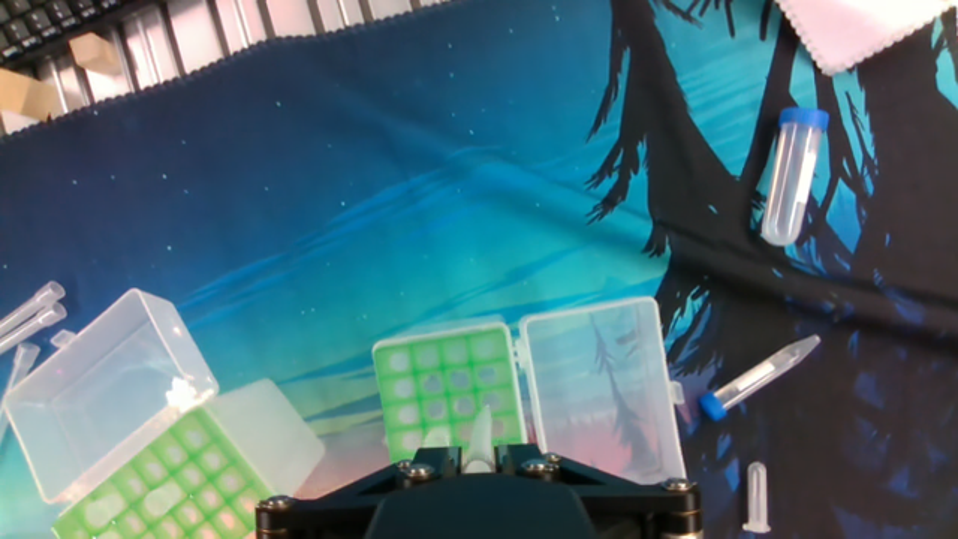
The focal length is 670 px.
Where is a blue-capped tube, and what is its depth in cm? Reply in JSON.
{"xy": [789, 174], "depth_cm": 52.3}
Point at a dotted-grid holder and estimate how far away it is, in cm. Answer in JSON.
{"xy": [443, 393], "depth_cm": 42.2}
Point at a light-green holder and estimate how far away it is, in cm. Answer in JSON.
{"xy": [157, 481], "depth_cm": 42.7}
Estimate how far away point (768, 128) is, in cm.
54.0
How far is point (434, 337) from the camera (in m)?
0.422
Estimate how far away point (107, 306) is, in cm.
56.5
